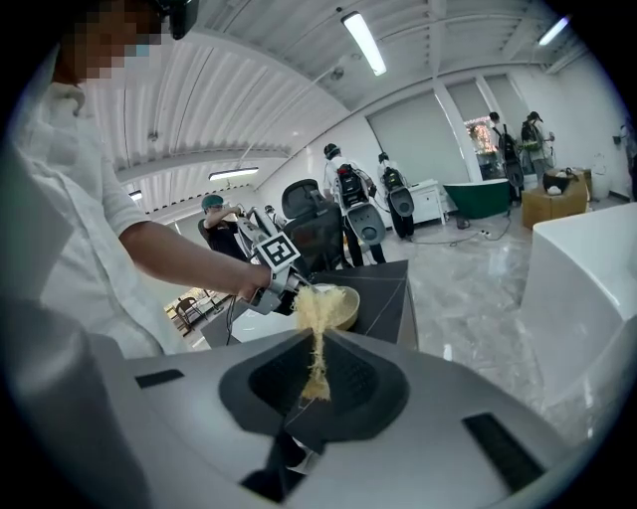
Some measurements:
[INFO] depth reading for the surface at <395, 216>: 2.39 meters
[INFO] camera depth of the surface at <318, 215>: 0.80 meters
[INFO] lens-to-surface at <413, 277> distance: 1.46 meters
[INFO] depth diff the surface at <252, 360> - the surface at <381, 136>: -2.50 meters
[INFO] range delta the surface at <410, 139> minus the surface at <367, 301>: 1.97 meters
